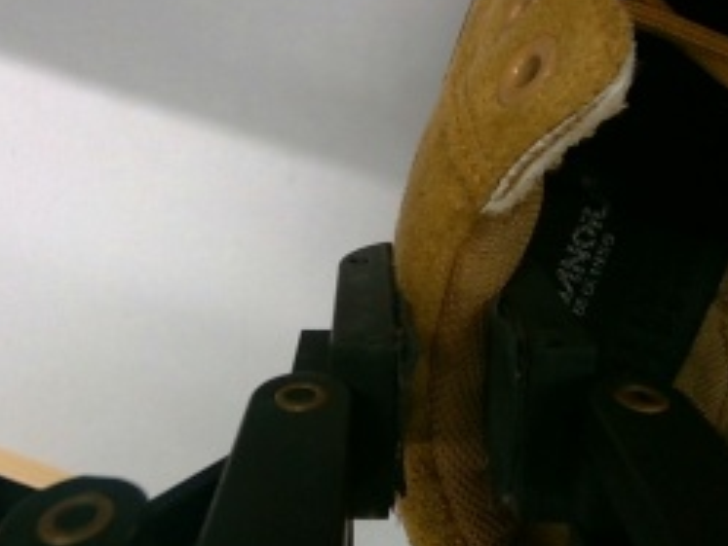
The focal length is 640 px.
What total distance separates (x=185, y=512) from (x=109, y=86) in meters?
0.205

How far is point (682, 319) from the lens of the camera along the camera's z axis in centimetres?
16.9

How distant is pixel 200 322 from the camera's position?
24.6 centimetres

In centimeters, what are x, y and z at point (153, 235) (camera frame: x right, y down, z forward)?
(-7.9, -1.4, 24.1)

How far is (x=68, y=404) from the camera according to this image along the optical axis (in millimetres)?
259

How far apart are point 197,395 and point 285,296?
0.179 feet

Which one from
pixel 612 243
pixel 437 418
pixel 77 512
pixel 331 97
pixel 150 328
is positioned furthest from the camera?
pixel 150 328

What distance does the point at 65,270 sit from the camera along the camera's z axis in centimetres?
24.8

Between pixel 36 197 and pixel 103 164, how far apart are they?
30 mm

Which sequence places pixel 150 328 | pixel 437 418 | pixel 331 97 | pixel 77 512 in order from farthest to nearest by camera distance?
1. pixel 150 328
2. pixel 331 97
3. pixel 437 418
4. pixel 77 512

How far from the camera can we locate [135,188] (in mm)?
238

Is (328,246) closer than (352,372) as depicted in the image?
No

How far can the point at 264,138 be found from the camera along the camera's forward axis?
229mm

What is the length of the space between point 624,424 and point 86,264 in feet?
0.740

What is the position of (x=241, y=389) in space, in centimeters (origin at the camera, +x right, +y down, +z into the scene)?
(-4.8, 4.5, 25.0)

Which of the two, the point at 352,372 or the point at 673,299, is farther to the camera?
the point at 673,299

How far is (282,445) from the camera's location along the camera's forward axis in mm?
63

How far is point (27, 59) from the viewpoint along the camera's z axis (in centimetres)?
23.3

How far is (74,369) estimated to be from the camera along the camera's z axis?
256 millimetres

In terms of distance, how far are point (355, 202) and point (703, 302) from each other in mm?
117

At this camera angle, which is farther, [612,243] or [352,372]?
[612,243]

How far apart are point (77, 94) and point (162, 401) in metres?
0.121

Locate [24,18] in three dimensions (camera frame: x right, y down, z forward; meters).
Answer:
(-0.123, -0.093, 0.230)
